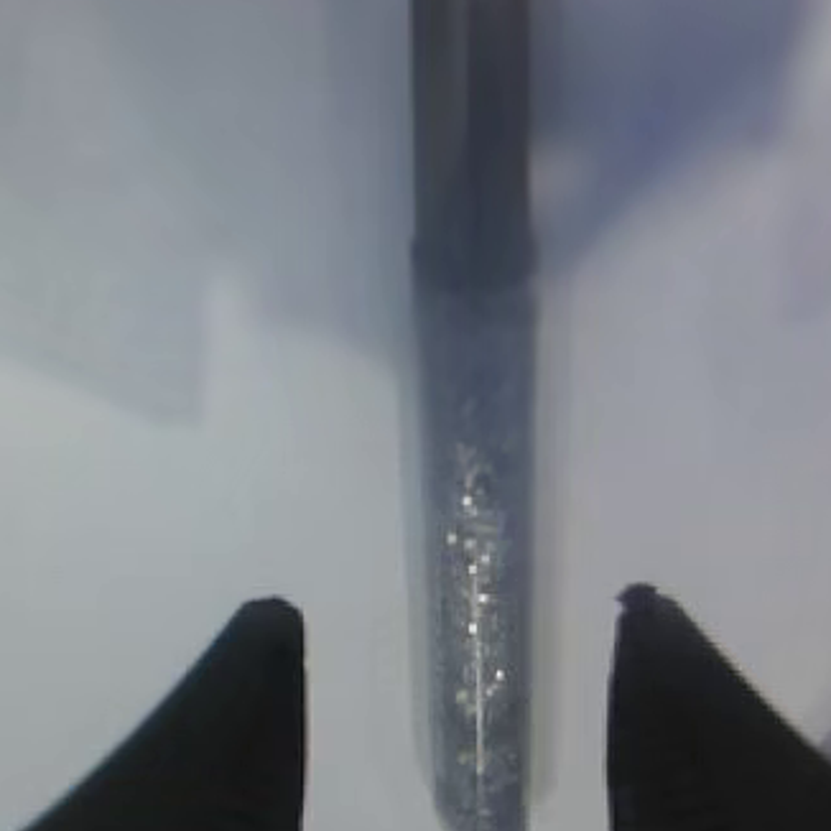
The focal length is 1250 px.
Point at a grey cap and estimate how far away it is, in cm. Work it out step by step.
Position in the image: (472, 118)
Edges: (414, 119), (529, 117)
Size in the image = sqrt((529 - 414)^2 + (119 - 117)^2) = 115 px
True size ≈ 1.2 cm
Distance from the camera = focal length * true size / size in the image = 1250 * 1.2 / 115 = 13.0 cm
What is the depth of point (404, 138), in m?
0.142
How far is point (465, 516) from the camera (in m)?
0.160
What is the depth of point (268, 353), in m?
0.156
